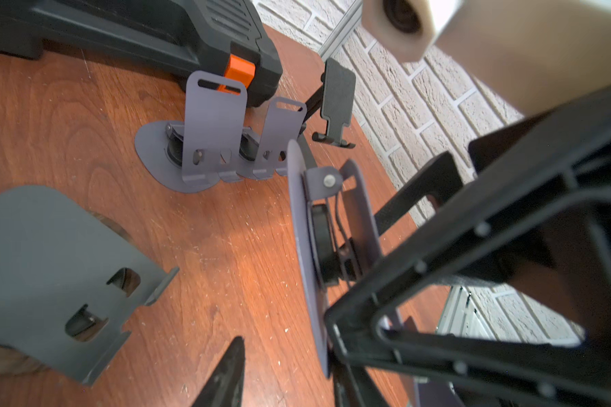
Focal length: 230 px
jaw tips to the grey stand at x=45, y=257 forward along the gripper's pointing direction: 4.2 centimetres
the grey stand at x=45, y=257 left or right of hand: left
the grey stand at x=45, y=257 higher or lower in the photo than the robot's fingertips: higher
